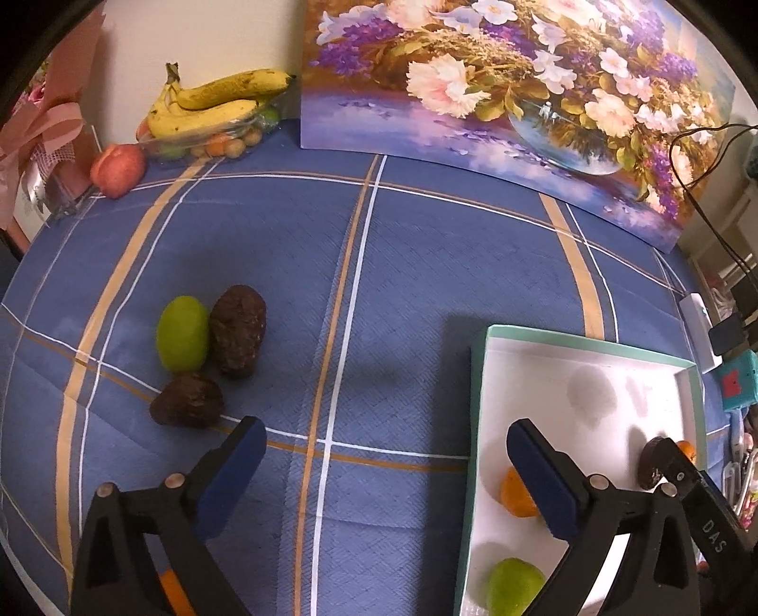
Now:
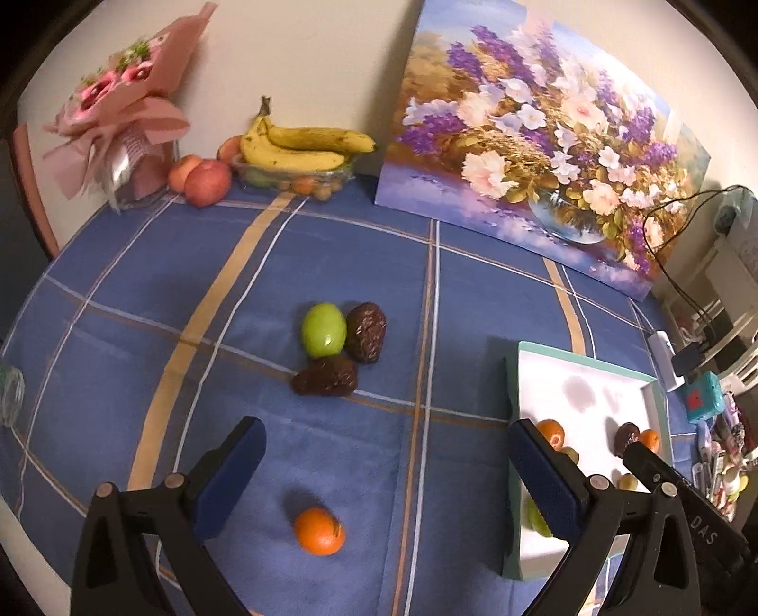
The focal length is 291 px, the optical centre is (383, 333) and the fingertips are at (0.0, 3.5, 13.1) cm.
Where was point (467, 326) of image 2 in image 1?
[411, 297]
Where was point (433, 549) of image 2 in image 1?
out of view
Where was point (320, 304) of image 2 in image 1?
[178, 297]
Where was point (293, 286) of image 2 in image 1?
[176, 272]
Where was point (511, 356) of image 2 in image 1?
[479, 346]
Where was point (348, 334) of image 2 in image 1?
[211, 335]
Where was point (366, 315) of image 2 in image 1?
[230, 305]
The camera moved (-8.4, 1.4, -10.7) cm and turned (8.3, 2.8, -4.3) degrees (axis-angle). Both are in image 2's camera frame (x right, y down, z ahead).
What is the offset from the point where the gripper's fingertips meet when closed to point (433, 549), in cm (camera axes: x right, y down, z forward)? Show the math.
Match in image 1: out of view, so can't triangulate
Depth by eye ≈ 18.1 cm
Right of the camera ≈ 3.9 cm
Down from the camera ≈ 17.1 cm
From the fingertips = (right, down, depth) - fingertips = (3.9, 17.1, 18.1) - (0.0, 3.5, 13.1) = (3.9, 13.6, 5.0) cm
Between the fingers? no
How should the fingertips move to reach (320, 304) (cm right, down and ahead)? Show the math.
Match in image 1: (178, 297)
Lens distortion: too large to triangulate
Depth by eye ≈ 25.3 cm
Right of the camera = (x - centre x) × depth / focal length = (320 - 383) × 25.3 / 291 = -5.5 cm
Down from the camera = (y - centre y) × depth / focal length = (304 - 333) × 25.3 / 291 = -2.5 cm
From the fingertips = (right, down, depth) - fingertips = (-5.5, -2.5, 25.3) - (0.0, 3.5, 13.1) = (-5.5, -6.0, 12.2) cm
Between the fingers? no
